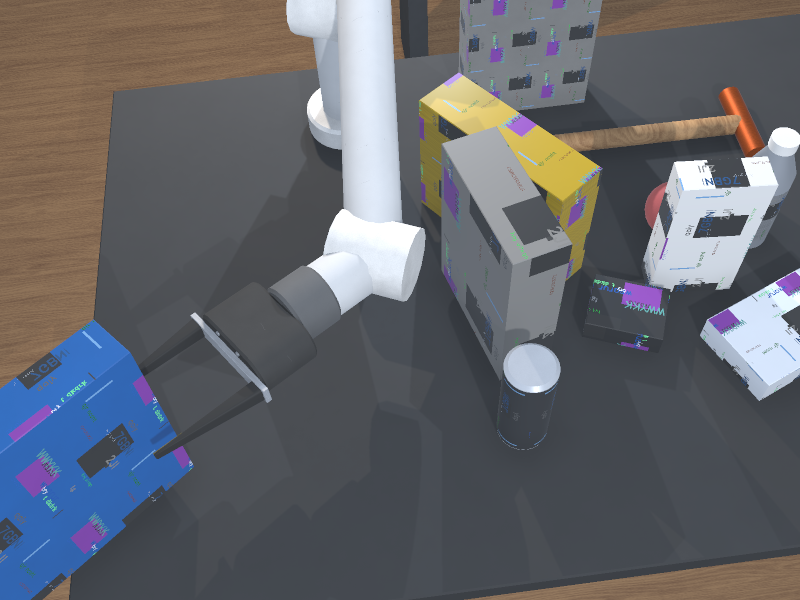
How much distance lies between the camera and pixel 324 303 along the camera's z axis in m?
0.863

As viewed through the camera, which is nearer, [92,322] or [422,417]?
[92,322]

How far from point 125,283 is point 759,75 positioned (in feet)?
2.910

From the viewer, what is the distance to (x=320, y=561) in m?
0.863

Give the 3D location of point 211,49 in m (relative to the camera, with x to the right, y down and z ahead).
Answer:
(-0.553, -0.735, 2.595)

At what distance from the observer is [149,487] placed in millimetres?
858

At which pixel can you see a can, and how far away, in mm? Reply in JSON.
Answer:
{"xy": [527, 395], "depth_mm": 817}

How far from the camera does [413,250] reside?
895mm

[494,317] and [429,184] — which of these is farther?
[429,184]

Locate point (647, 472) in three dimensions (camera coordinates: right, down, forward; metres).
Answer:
(0.252, 0.176, 0.901)

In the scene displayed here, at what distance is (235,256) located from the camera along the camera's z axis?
42.38 inches

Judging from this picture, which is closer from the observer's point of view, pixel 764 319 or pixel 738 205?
pixel 738 205

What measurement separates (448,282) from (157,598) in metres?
0.464

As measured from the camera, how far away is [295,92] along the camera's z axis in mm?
1233

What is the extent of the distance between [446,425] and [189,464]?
0.268 metres

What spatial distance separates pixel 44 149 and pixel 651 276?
75.11 inches

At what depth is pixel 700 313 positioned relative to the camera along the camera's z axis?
3.296ft

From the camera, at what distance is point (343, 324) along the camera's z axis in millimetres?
1015
